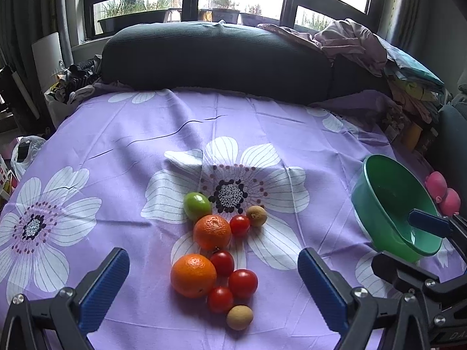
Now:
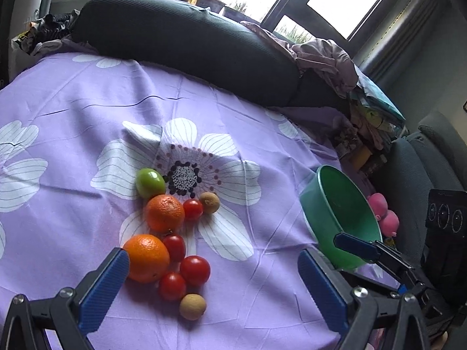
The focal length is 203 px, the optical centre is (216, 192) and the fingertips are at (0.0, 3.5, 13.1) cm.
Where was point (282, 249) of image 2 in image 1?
[334, 252]
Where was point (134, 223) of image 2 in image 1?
[184, 244]
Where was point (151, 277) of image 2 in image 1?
[197, 292]
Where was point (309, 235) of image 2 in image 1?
[362, 233]
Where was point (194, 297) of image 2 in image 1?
[241, 308]
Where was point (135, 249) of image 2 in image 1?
[181, 268]
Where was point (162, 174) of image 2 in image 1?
[208, 196]
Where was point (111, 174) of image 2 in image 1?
[158, 203]
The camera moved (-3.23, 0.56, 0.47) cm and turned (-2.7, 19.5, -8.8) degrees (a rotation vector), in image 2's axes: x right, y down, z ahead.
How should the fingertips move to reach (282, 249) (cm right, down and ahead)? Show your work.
Same point in image 1: (334, 252)
Lens distortion: too large to triangulate
Depth by eye ≈ 26.2 cm
Right of the camera ≈ 9.1 cm
Down from the camera ≈ 7.9 cm
From the fingertips = (right, down, depth) - fingertips = (9.1, 7.9, 26.2) - (0.0, 3.5, 13.1) = (9.1, 4.4, 13.1) cm
Is that point where the fingertips would close? no
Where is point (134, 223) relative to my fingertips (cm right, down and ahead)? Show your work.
Same point in image 1: (184, 244)
Lens distortion: too large to triangulate
Depth by eye ≈ 19.3 cm
Right of the camera ≈ -8.4 cm
Down from the camera ≈ 3.2 cm
From the fingertips = (right, down, depth) - fingertips = (-8.4, 3.2, 19.3) - (0.0, 3.5, 13.1) = (-8.4, -0.3, 6.2) cm
Is that point where the fingertips would close? no
